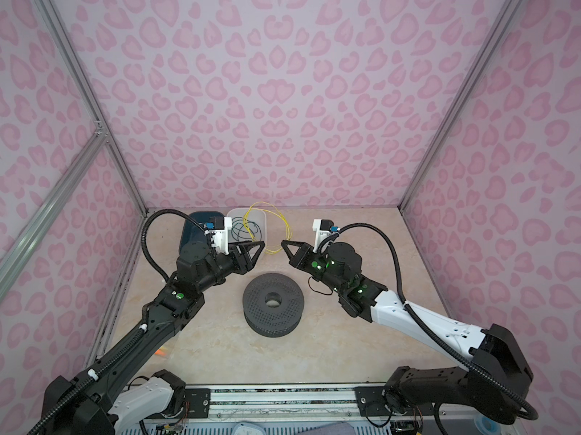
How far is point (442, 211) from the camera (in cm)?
102.2
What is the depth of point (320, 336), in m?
0.871
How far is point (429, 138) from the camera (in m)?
1.010
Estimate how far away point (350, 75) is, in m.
0.853
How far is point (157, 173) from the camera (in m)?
1.115
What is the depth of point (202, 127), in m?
0.974
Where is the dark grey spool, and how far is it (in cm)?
(281, 320), 83.3 cm
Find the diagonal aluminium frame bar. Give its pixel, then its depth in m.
(85, 152), 0.847 m
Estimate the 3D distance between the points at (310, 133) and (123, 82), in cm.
64.1
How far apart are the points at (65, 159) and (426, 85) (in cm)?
113.5
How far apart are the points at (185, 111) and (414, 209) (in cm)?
102.7
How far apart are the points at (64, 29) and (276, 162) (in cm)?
74.7
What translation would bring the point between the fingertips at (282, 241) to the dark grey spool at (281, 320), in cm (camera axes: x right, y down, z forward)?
0.4, 24.5, 7.7
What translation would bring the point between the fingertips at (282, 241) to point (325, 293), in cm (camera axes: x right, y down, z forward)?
10.3, 12.7, -7.0
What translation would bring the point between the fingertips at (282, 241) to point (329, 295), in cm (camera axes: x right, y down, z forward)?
11.1, 13.2, -7.2
